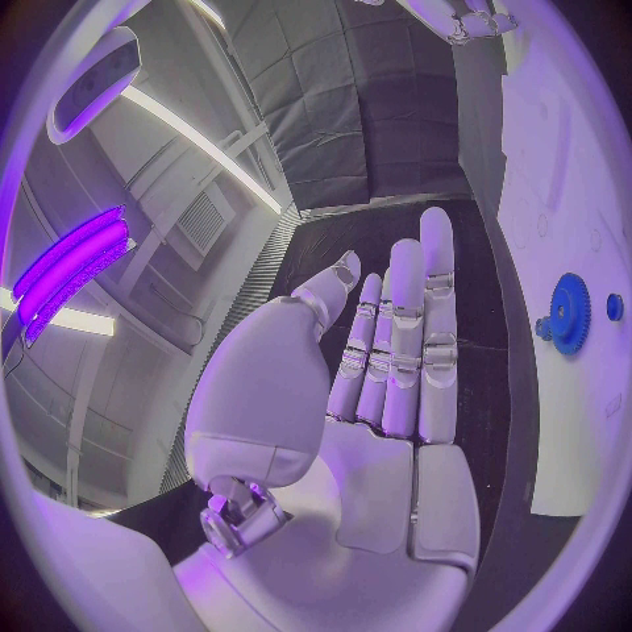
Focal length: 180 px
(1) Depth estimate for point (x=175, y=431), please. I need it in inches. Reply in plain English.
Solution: The camera is 42.0 in from point (x=175, y=431).
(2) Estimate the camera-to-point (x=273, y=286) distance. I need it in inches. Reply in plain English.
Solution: Somewhere near 44.9 in.
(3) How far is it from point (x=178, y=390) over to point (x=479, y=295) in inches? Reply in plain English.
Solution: It's about 80.2 in.
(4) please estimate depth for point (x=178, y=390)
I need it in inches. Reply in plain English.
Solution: Close to 45.6 in.
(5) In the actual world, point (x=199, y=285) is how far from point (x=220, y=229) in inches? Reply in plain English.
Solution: roughly 19.7 in
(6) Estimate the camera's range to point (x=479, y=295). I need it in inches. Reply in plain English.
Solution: That's 24.6 in.
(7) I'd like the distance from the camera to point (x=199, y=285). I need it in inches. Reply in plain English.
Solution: About 55.2 in.
